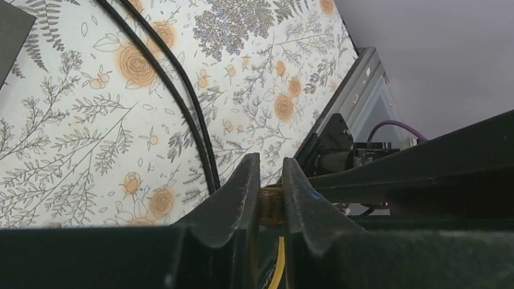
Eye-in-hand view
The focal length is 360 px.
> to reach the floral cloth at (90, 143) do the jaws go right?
no
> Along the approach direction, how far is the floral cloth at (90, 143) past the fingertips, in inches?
Around 4.2 inches forward.
